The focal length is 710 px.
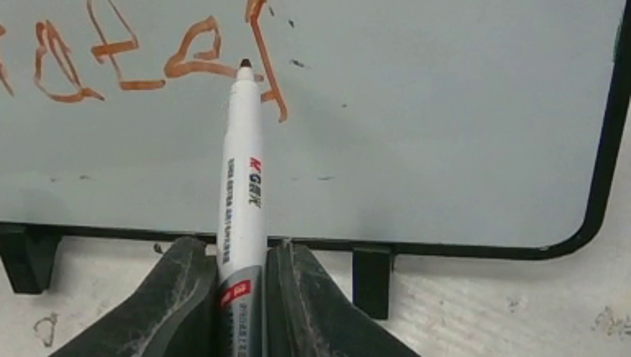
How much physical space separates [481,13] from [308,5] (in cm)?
4.6

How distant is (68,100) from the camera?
23.7cm

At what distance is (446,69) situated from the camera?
8.03 inches

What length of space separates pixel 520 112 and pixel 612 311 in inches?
3.81

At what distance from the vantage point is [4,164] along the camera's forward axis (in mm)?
265

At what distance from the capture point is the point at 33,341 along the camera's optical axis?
0.962 ft

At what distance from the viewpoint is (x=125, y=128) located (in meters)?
0.240

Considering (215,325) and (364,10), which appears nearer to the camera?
(215,325)

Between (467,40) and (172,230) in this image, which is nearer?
(467,40)

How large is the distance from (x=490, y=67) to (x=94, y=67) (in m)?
0.122

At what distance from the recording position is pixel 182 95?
0.743ft

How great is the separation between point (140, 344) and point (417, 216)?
16.7cm

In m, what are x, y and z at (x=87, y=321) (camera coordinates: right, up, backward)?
(-0.096, -0.060, -0.293)

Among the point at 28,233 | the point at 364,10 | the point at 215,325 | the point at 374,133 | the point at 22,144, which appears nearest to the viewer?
the point at 215,325

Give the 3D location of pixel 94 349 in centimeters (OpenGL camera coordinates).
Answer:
(-2.7, -2.1, -8.4)

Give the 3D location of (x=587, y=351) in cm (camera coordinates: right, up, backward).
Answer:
(9.5, -6.1, -25.9)

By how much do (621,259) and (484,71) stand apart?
0.109 m

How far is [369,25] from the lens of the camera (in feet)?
0.652

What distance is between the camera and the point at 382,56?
205 mm

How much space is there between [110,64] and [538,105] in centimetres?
13.0

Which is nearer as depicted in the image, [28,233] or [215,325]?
[215,325]

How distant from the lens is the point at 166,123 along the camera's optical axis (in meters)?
0.236

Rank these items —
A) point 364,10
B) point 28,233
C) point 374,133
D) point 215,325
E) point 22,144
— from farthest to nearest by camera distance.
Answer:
point 28,233, point 22,144, point 374,133, point 364,10, point 215,325
